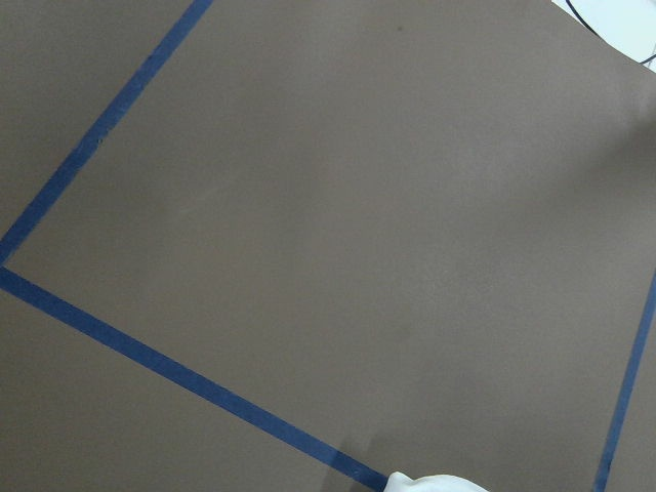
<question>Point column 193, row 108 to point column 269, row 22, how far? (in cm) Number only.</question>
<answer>8.3</answer>
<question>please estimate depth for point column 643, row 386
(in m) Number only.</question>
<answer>0.344</answer>
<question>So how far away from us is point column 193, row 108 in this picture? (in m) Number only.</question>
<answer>0.295</answer>
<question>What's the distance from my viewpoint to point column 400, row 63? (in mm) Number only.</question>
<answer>345</answer>
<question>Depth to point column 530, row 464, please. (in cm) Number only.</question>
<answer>30.8</answer>
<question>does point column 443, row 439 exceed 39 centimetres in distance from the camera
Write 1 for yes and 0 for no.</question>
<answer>0</answer>
